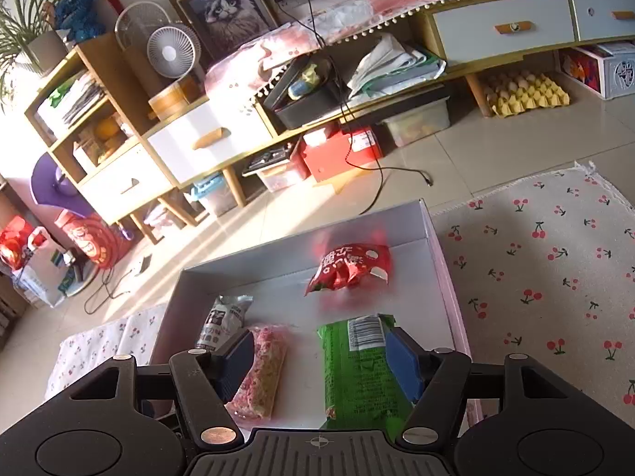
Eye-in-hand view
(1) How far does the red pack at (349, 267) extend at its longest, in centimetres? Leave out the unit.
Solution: 6.3
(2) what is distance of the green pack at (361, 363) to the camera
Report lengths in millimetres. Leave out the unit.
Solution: 182
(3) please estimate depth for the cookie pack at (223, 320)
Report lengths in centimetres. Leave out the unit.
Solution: 28.6
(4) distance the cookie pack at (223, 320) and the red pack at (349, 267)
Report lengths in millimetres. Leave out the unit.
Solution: 118
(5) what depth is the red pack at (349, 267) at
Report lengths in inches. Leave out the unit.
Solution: 10.7
